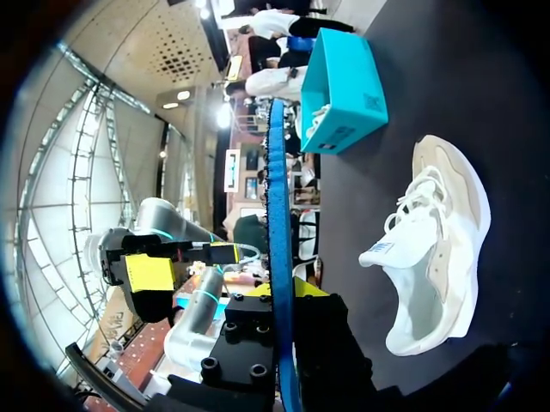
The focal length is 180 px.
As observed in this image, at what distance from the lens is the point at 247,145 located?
17.855 ft

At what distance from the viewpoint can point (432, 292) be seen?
16.2 cm

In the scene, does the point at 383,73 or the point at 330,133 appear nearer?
the point at 383,73

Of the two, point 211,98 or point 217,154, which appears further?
point 217,154

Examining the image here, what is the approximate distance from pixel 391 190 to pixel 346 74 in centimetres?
27.9

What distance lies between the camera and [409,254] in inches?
4.71

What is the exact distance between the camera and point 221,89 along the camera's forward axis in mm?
4392

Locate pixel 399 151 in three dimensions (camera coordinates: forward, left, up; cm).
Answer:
(30.4, -22.8, 12.2)

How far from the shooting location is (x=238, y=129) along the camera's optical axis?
5.323m

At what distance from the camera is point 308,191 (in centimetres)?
274.0

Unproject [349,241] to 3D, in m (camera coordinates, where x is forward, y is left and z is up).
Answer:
(0.565, -0.204, -0.100)

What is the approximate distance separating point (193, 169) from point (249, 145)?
2.115 m

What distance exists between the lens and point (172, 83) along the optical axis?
3.782 meters

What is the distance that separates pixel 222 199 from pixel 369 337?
6.313m

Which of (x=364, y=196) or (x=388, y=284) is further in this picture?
(x=364, y=196)

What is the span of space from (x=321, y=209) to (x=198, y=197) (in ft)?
19.604

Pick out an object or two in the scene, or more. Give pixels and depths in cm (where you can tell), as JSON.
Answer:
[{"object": "insole", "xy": [277, 196]}, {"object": "shoe", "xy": [433, 249], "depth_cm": 12.4}]

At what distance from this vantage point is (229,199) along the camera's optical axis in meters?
5.929
